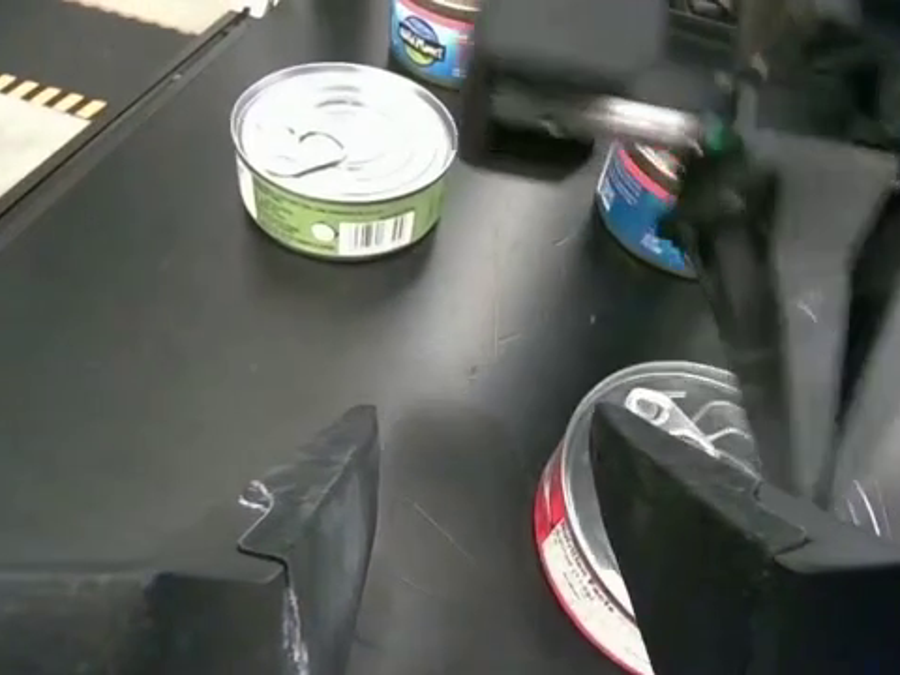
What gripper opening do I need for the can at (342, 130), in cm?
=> Around 7.8 centimeters, I'd say.
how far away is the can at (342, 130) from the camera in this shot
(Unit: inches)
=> I'd say 9.2 inches.
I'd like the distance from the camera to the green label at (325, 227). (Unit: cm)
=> The depth is 21.9 centimeters.
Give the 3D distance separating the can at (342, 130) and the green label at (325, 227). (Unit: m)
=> About 0.043 meters.
